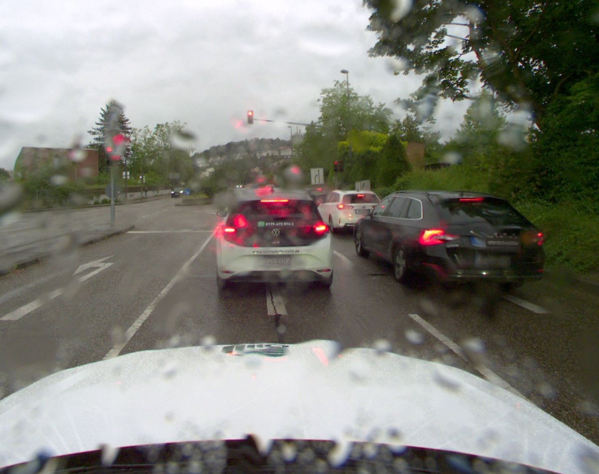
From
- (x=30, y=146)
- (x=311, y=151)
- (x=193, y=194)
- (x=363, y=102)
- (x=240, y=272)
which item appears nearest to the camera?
(x=240, y=272)

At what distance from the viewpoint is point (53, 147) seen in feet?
228

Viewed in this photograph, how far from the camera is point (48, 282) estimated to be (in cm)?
662

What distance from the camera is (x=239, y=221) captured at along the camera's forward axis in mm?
5909

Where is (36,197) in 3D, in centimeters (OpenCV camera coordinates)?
(-2566, -362, 3711)

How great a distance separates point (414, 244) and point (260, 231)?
217 cm

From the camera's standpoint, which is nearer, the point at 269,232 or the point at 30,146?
the point at 269,232

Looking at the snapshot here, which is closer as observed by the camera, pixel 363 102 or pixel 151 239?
pixel 151 239

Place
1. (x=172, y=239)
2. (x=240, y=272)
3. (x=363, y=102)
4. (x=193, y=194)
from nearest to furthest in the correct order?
1. (x=240, y=272)
2. (x=172, y=239)
3. (x=193, y=194)
4. (x=363, y=102)

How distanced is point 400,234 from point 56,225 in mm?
17322

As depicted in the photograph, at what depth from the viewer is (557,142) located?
389 inches

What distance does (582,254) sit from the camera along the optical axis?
7.89 meters

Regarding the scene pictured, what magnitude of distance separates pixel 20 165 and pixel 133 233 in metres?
72.5

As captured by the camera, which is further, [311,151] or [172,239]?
[311,151]

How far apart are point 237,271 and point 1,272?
15.4 feet

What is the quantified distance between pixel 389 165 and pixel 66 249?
20429 millimetres

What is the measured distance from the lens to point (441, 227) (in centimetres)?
598

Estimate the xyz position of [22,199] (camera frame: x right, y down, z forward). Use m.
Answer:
(-26.50, -3.41, 36.27)

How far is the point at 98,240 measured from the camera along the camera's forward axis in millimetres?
11782

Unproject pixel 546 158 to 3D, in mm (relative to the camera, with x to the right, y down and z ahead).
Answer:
(5973, -1953, 10858)

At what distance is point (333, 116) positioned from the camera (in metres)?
53.0

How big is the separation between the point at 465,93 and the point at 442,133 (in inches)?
2646

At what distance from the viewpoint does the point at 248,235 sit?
5847 mm
